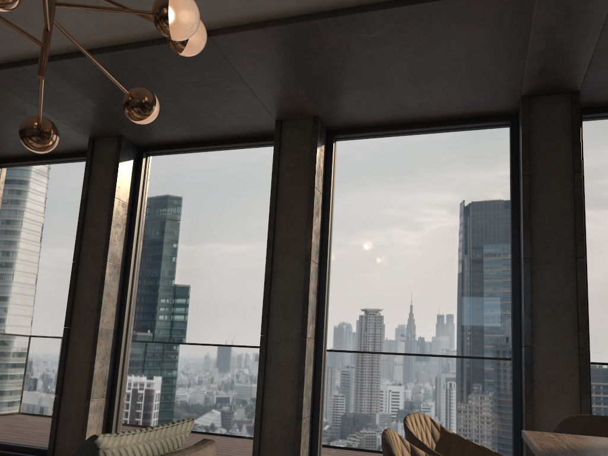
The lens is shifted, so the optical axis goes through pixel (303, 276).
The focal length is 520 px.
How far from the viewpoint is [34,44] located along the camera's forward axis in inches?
142

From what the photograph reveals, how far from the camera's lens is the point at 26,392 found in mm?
5078

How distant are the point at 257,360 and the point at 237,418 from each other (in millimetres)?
509

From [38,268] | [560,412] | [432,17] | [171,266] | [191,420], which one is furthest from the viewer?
[38,268]

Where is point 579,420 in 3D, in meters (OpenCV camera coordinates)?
(1.38, 0.72, 2.62)

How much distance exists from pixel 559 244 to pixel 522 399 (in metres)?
1.09

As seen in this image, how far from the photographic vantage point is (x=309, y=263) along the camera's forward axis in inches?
161

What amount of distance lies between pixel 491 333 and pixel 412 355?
600 millimetres

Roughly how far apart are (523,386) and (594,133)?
1.95 meters

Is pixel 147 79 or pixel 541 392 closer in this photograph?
pixel 541 392

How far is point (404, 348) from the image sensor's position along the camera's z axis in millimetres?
4041

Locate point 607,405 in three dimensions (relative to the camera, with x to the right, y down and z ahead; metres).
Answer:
(2.06, 0.88, 3.56)

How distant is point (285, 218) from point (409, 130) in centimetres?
126

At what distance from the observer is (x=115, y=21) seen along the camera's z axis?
330cm

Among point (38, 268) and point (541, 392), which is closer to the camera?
point (541, 392)

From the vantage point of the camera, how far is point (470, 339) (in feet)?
12.8

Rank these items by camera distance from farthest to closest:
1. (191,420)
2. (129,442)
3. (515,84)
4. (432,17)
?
1. (515,84)
2. (432,17)
3. (191,420)
4. (129,442)

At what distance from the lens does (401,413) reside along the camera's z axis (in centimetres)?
396

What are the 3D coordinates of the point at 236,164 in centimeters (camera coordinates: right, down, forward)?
(-62, -102, 479)

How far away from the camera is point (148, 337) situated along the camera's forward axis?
476 cm

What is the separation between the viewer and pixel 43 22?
11.0 ft

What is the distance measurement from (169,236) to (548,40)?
11.1 ft

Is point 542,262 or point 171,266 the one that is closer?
point 542,262
